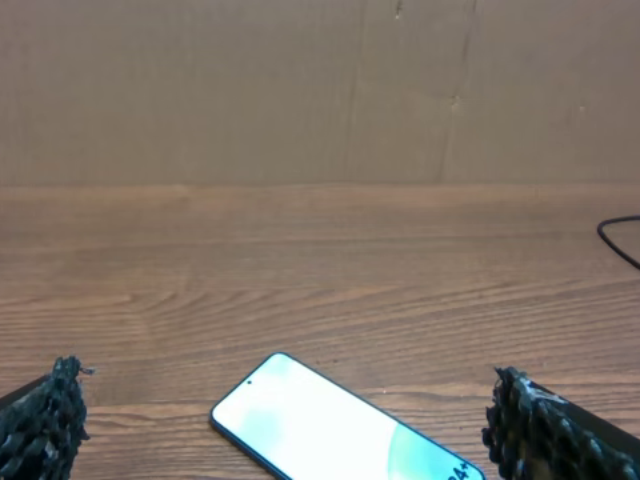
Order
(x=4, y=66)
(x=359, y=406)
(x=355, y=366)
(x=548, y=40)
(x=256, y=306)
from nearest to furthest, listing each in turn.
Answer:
(x=359, y=406) < (x=355, y=366) < (x=256, y=306) < (x=4, y=66) < (x=548, y=40)

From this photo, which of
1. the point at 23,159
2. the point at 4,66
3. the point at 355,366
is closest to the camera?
the point at 355,366

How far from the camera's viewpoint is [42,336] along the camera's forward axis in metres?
0.330

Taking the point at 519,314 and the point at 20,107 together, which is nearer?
the point at 519,314

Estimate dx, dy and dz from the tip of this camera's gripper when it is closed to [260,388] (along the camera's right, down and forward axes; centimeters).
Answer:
(-3.4, 6.9, 20.2)

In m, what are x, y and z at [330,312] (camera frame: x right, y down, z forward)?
(0.008, 0.064, 0.383)

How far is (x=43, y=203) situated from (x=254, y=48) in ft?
1.088

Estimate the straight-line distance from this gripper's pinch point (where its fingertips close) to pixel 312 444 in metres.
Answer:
0.191

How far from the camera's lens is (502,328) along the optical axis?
1.249ft

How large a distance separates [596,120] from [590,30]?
13.3 centimetres

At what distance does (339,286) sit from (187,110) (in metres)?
0.321

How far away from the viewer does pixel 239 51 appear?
53.5 cm

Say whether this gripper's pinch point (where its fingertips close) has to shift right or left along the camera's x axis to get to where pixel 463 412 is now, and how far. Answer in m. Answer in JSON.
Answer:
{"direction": "right", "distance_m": 0.105}

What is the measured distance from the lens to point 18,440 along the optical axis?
2.77 inches

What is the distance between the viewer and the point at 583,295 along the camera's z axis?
433 mm

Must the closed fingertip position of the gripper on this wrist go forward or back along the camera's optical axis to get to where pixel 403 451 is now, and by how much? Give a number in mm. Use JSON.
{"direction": "forward", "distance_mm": 168}

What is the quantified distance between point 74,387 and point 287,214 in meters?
0.460

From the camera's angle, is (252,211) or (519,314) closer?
(519,314)

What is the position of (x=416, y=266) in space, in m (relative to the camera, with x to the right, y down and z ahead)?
(0.100, 0.027, 0.459)

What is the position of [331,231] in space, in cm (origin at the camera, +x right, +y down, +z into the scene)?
(1.2, -1.0, 51.4)

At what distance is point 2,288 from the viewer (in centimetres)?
37.7

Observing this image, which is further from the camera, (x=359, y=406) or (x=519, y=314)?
(x=519, y=314)

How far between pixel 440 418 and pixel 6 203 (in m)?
0.556

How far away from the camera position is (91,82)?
521mm

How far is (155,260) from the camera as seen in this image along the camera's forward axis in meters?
0.436

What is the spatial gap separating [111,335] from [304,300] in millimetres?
166

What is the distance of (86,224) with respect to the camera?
0.489 meters
